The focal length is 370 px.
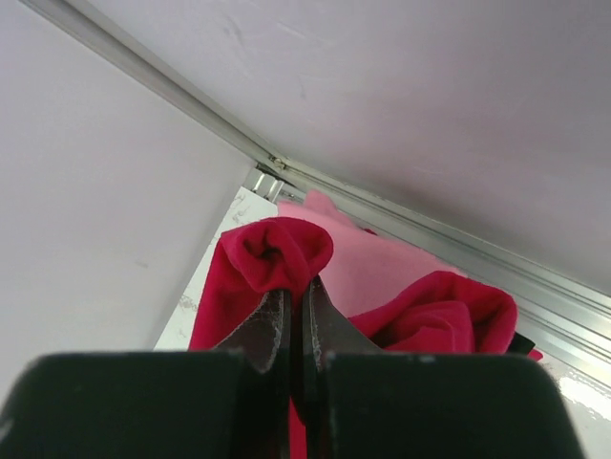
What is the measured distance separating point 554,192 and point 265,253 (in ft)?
0.549

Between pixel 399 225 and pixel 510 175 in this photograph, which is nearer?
pixel 510 175

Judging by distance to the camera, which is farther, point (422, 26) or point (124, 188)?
point (124, 188)

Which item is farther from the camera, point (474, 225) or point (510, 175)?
point (474, 225)

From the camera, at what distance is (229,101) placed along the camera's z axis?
40.5 centimetres

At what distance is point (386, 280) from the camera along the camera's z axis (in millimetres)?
342

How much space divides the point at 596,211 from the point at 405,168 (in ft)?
0.449

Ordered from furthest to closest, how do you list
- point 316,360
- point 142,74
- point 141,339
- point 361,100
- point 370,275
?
point 141,339
point 142,74
point 370,275
point 361,100
point 316,360

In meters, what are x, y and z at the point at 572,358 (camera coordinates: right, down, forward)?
(0.235, 0.112, 0.323)

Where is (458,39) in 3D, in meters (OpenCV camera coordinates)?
(0.053, -0.065, 0.125)

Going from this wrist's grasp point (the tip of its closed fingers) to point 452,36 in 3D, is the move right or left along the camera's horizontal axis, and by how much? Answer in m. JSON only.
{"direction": "right", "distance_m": 0.052}

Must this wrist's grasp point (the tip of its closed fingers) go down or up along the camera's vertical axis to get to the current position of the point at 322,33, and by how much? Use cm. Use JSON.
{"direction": "up", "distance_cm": 11.0}

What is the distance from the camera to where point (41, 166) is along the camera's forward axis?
1.230ft

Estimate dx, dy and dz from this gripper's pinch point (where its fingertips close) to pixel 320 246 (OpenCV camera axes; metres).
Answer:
(0.008, -0.015, -0.012)

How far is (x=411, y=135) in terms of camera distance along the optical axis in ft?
0.756

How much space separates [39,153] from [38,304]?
7.00 inches

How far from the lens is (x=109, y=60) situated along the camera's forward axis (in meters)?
0.380

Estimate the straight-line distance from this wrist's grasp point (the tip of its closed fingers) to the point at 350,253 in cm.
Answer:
21.4

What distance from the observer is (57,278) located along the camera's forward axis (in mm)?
432

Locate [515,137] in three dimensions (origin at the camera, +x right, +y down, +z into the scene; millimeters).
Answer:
(95, -42, 167)

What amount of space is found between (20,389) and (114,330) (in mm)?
555

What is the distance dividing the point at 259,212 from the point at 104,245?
203mm

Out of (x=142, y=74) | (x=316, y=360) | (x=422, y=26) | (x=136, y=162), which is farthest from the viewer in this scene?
(x=136, y=162)

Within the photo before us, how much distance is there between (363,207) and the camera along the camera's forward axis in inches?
19.63

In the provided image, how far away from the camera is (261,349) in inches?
3.05

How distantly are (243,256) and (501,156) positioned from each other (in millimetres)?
147

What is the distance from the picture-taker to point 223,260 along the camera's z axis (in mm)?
149
